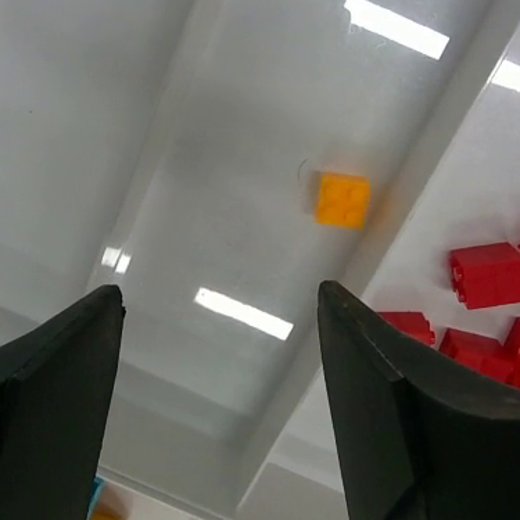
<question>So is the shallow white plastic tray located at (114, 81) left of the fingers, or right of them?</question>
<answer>Left</answer>
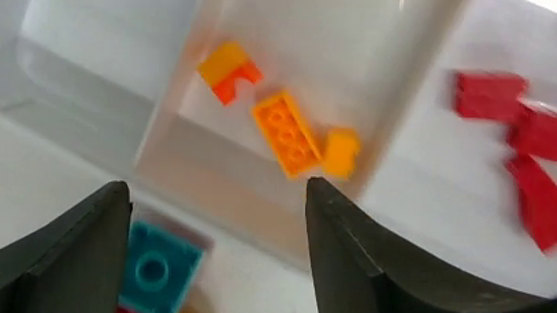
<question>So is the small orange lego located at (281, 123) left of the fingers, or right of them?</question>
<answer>Right</answer>
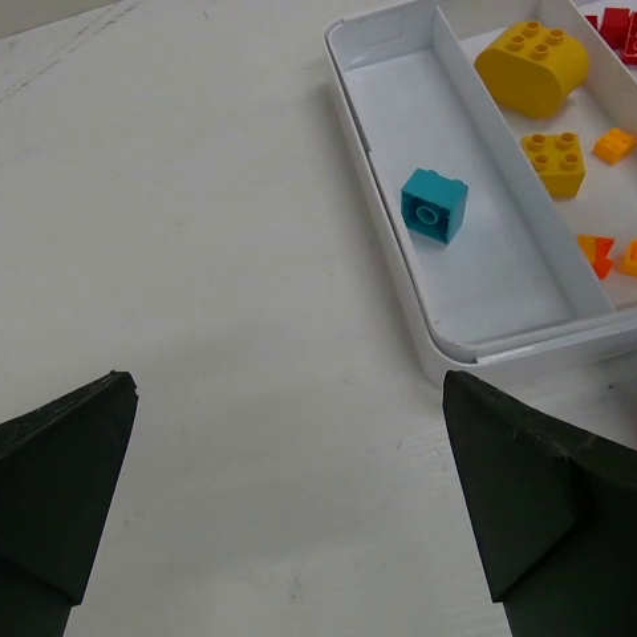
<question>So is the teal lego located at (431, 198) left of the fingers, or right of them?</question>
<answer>Right</answer>
